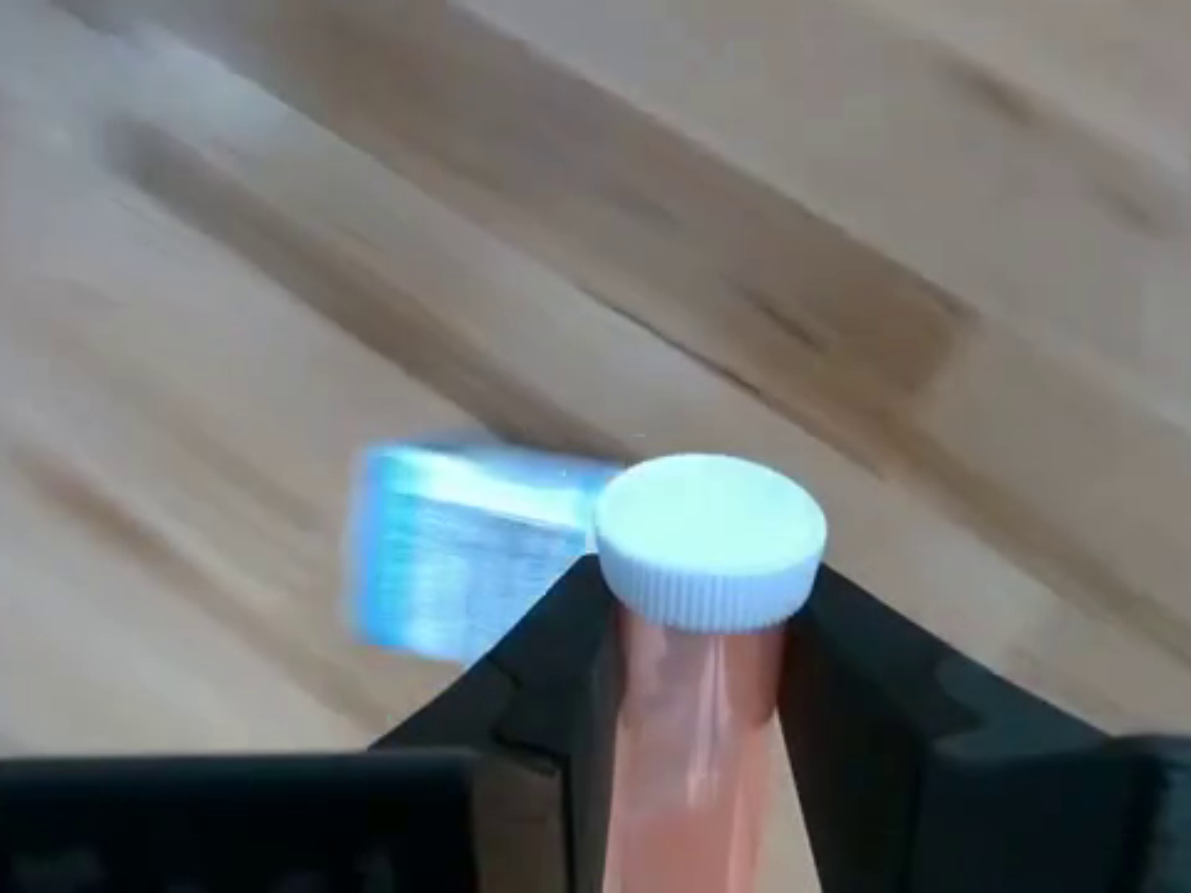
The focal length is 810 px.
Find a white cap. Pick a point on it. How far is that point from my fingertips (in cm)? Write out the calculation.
Where the fingertips would meet: at (699, 584), depth ≈ 10.9 cm
White cap: at (708, 522), depth ≈ 8.9 cm
Forward = object depth − fingertip depth = 8.9 − 10.9 = -2.0 cm
Right of the fingertips ≈ -0.1 cm
Down from the fingertips ≈ -1.0 cm
Straight-line distance = √(forward² + right² + down²) = √((-2.0)² + (-0.1)² + (-1.0)²) = 2.2 cm
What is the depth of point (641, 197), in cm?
19.5
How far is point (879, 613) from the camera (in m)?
0.09
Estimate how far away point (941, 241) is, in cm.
18.0
